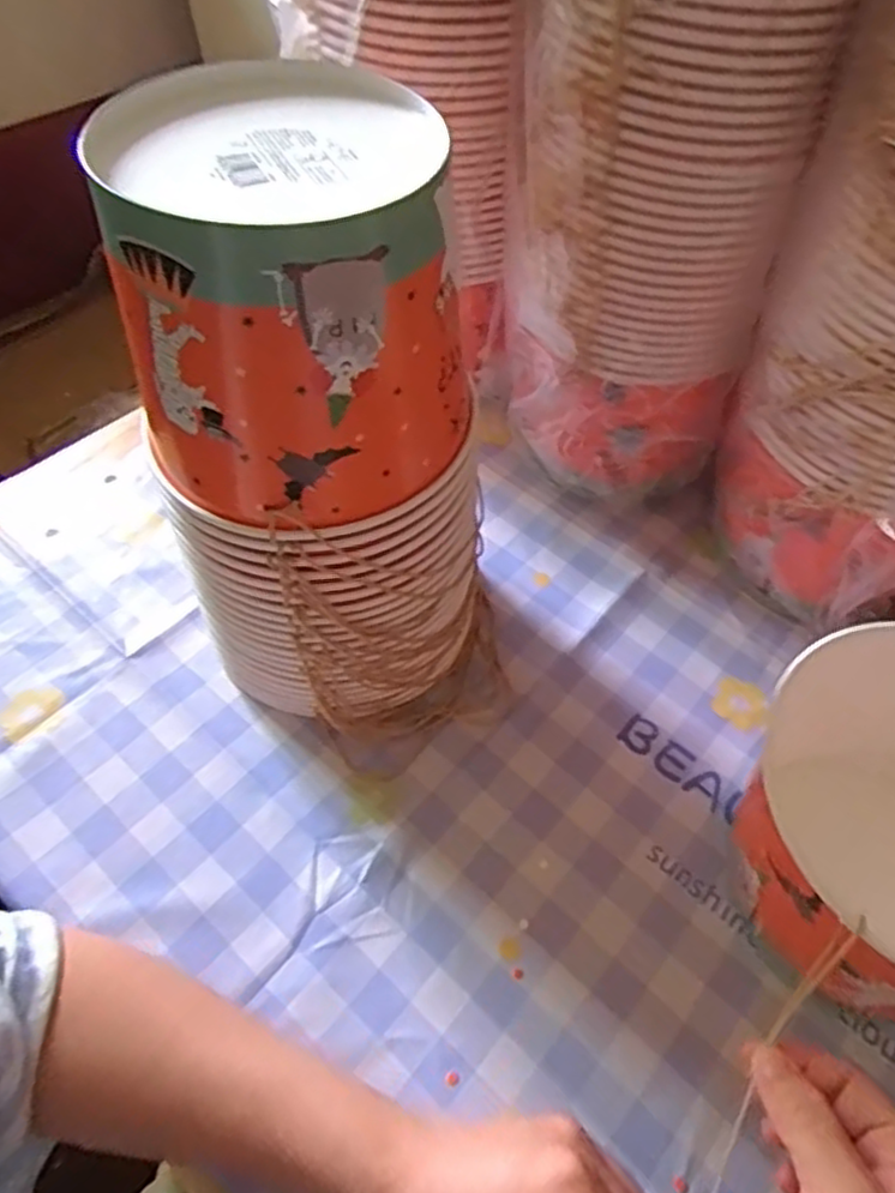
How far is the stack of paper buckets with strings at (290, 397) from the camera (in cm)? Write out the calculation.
Edges: (281, 58), (342, 731)
Physical size ≈ 33.5 cm
Apparent size = √((342 - 281)² + (731 - 58)²) = 676 px
Focal length ≈ 800 px
Distance = focal length × physical size / apparent size = 800 × 33.5 / 676 = 39.6 cm
